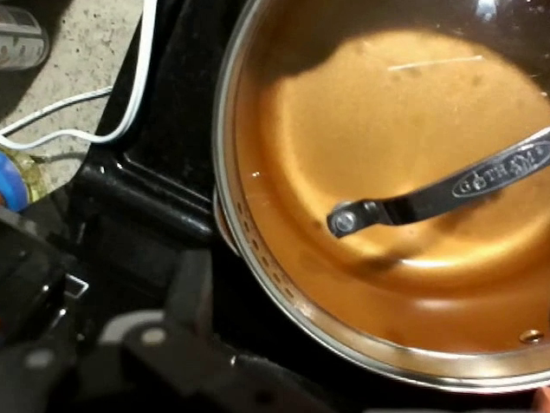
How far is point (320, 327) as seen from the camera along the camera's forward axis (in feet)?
0.98

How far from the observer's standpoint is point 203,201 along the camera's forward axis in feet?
1.44

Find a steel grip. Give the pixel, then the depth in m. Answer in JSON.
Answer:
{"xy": [501, 173], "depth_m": 0.222}

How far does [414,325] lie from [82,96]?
0.30 meters

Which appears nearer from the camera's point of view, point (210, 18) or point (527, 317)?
point (527, 317)

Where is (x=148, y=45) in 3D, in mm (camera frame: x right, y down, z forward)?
(-75, -95, 374)

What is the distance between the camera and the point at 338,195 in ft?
1.35

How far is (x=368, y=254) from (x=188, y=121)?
0.15m

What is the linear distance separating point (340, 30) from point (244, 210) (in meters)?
0.15

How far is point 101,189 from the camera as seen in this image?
43.3 centimetres

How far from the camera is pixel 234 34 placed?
266 mm

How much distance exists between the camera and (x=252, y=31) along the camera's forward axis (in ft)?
0.88

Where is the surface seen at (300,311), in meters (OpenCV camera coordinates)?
(0.012, 0.049, 0.295)

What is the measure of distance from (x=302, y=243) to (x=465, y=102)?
135 millimetres

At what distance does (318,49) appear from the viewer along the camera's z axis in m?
0.39

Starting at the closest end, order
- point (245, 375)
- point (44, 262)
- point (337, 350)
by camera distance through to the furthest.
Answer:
point (245, 375) → point (44, 262) → point (337, 350)

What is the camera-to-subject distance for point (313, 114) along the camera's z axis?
0.40m

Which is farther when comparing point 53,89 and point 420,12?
point 53,89

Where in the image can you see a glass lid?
[445, 131]
